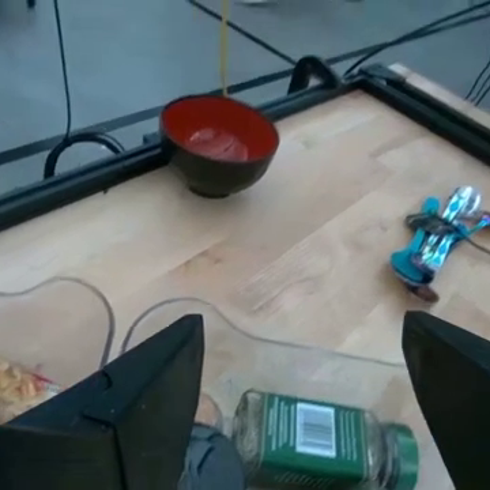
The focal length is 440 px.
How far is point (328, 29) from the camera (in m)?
3.271
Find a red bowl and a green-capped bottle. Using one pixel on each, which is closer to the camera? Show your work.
Red bowl: at (221, 138), depth ≈ 45.1 cm
Green-capped bottle: at (315, 444), depth ≈ 25.3 cm
Depths: 25.3 < 45.1
Answer: green-capped bottle
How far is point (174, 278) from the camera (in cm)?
36.8
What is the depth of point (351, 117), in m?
0.630
